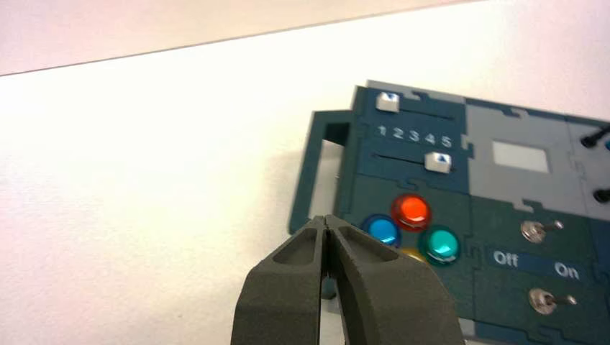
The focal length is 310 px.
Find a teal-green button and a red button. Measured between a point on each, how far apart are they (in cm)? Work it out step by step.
Teal-green button: at (443, 246), depth ≈ 23.8 cm
Red button: at (411, 215), depth ≈ 24.8 cm
Offset in the image plane ≈ 3.0 cm
Depth offset = 24.8 − 23.8 = 1.0 cm
Straight-line distance = √(offset in the image plane² + depth offset²) = √(3.0² + 1.0²) = 3.2 cm
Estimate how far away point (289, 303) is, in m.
0.07
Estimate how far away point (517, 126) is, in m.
0.30
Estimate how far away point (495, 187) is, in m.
0.27
